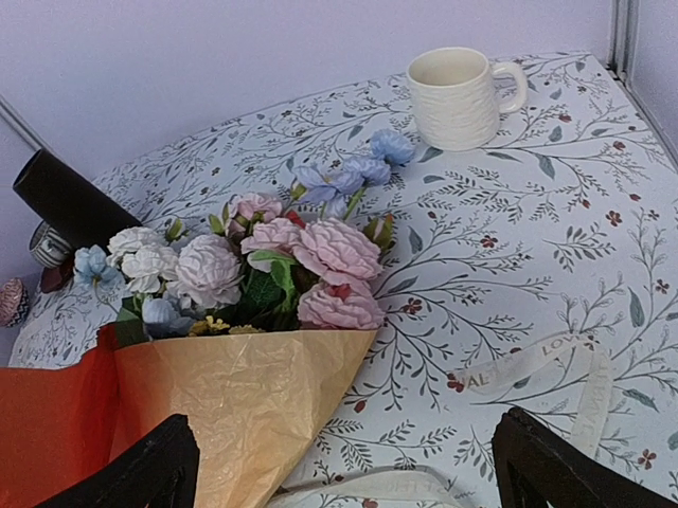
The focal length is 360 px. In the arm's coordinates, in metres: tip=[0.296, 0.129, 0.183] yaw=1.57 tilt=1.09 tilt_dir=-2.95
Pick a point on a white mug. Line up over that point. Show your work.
White mug: pixel (458, 108)
Where the gripper would land: (428, 454)
Error right in the picture ~ 0.085 m
Error up in the picture ~ 0.291 m
Picture right, in the arm's axes = (cos(yaw), sin(yaw)) = (cos(1.57), sin(1.57)) = (0.001, 1.000)
Picture up, in the arm's axes = (-sin(yaw), cos(yaw)) = (-1.000, 0.001)
Move = error right * picture right + error up * picture up = 0.085 * (0.001, 1.000) + 0.291 * (-1.000, 0.001) = (-0.291, 0.085) m
Goal = tip + move = (0.296, 0.129) + (-0.291, 0.085) = (0.005, 0.214) m
Length of the move = sqrt((-0.291)**2 + 0.085**2) = 0.303 m
Lined up before moving (within 0.02 m)? 0.303 >= 0.02, so no
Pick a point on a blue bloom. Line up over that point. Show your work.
Blue bloom: pixel (392, 147)
Where the gripper would land: (428, 454)
Error right in the picture ~ 0.008 m, after correcting for the viewing angle (in raw pixels, the point is left of the landing spot)
Error up in the picture ~ 0.288 m
Picture right, in the arm's axes = (cos(yaw), sin(yaw)) = (cos(1.57), sin(1.57)) = (0.001, 1.000)
Picture up, in the arm's axes = (-sin(yaw), cos(yaw)) = (-1.000, 0.001)
Move = error right * picture right + error up * picture up = 0.008 * (0.001, 1.000) + 0.288 * (-1.000, 0.001) = (-0.288, 0.008) m
Goal = tip + move = (0.296, 0.129) + (-0.288, 0.008) = (0.008, 0.137) m
Length of the move = sqrt((-0.288)**2 + 0.008**2) = 0.288 m
Lined up before moving (within 0.02 m)? 0.288 >= 0.02, so no
